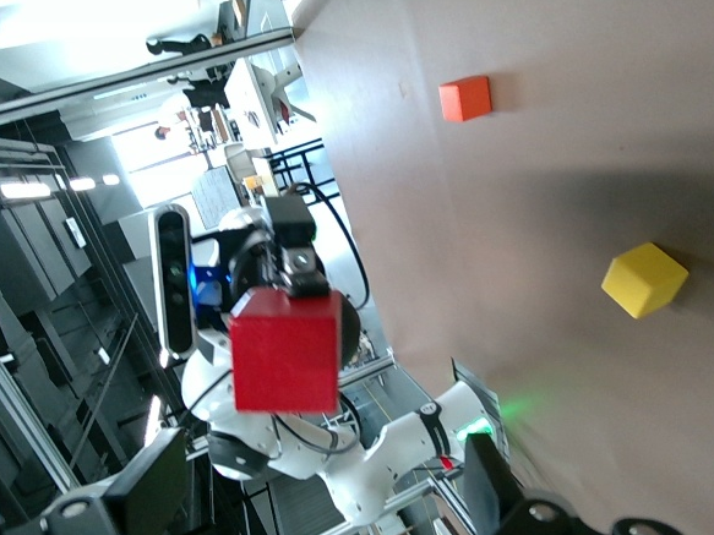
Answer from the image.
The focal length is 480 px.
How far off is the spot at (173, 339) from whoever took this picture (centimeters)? 36.1
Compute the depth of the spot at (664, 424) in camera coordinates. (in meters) 0.562
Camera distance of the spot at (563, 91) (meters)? 0.518
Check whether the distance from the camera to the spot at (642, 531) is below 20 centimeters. Yes.
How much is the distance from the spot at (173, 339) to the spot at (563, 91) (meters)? 0.472
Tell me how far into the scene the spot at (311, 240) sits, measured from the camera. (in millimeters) 260
